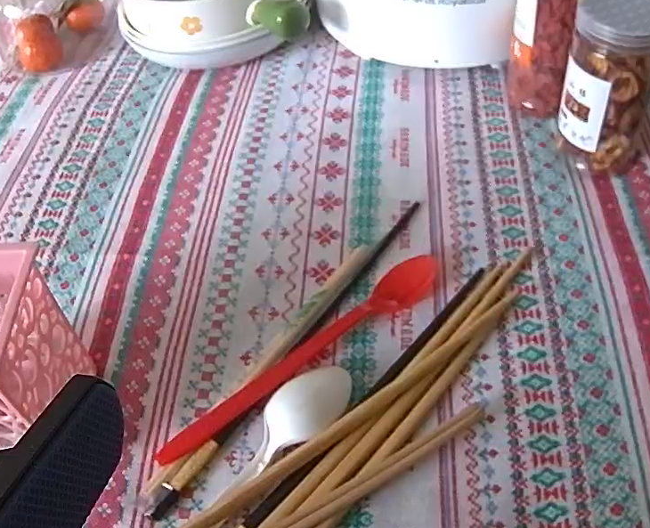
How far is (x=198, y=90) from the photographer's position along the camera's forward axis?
0.52 metres

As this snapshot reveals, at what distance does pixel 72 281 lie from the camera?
1.301 ft

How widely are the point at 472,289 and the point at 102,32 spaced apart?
444 millimetres

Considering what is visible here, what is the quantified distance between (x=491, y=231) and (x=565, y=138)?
0.09 m

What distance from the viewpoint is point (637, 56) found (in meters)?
0.34

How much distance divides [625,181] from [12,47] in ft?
1.83

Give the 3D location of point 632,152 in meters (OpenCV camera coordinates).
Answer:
(0.217, -0.075, 0.415)

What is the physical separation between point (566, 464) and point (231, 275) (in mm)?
222

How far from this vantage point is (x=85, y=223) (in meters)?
0.43

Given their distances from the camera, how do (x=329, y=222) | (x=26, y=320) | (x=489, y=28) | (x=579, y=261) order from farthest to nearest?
(x=489, y=28)
(x=329, y=222)
(x=579, y=261)
(x=26, y=320)

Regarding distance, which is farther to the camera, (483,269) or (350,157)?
(350,157)

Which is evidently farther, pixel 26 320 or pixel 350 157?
pixel 350 157

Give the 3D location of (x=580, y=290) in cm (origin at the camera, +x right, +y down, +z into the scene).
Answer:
(15.1, 1.9, 36.4)

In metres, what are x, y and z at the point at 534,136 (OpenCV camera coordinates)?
(0.156, -0.094, 0.457)

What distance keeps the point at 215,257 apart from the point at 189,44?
0.654 ft

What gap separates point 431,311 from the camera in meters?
0.37

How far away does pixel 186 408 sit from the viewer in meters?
0.34

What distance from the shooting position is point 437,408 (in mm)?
328

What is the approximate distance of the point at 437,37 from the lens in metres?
0.47

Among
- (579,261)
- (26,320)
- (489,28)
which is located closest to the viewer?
(26,320)

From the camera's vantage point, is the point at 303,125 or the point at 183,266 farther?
the point at 303,125

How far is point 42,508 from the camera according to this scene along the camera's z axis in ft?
0.27

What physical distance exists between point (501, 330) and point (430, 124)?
0.609 feet
